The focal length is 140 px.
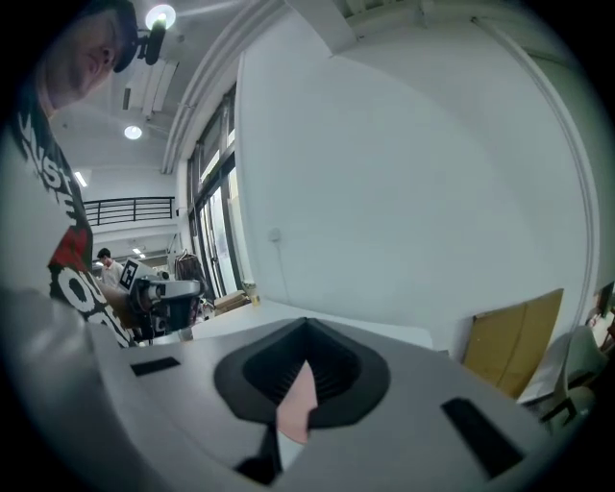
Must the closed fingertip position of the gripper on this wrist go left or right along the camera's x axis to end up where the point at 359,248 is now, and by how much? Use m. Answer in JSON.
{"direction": "right", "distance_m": 0.240}

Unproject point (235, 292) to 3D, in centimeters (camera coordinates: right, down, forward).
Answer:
(-71.0, 42.7, 126.5)

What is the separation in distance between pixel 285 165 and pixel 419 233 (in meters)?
0.832

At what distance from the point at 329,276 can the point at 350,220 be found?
31.9cm

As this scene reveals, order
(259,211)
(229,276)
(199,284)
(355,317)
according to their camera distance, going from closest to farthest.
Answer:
(199,284)
(355,317)
(259,211)
(229,276)

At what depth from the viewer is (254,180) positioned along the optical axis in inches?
41.20

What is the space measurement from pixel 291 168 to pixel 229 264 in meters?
1.880

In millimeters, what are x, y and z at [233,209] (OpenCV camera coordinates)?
(-1086, -538, 1891)

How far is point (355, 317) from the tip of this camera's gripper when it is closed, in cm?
73.2

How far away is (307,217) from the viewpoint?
2.673 feet

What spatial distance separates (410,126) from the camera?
44.2cm

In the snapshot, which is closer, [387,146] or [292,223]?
[387,146]

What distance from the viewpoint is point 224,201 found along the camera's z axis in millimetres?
1904

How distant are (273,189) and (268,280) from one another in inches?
26.50

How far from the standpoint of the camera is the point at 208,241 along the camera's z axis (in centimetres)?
242.5

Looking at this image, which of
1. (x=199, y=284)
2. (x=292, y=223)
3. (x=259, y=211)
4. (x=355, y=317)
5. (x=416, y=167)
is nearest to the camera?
(x=199, y=284)

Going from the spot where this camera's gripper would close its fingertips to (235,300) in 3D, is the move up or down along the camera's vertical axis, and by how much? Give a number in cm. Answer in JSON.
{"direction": "down", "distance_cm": 40.8}

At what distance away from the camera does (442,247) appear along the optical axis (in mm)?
462

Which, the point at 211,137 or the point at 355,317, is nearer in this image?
the point at 355,317

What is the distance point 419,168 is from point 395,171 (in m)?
0.101

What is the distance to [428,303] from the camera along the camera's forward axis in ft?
1.671

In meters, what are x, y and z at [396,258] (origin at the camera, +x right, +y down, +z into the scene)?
(0.372, 0.044, 0.576)

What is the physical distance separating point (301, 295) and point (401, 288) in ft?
1.951

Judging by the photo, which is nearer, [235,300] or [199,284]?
[199,284]

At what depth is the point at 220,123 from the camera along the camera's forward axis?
6.062 ft

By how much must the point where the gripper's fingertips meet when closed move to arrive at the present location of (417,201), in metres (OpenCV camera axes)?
(0.440, -0.242, 0.391)

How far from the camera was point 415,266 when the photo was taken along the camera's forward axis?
53.3cm
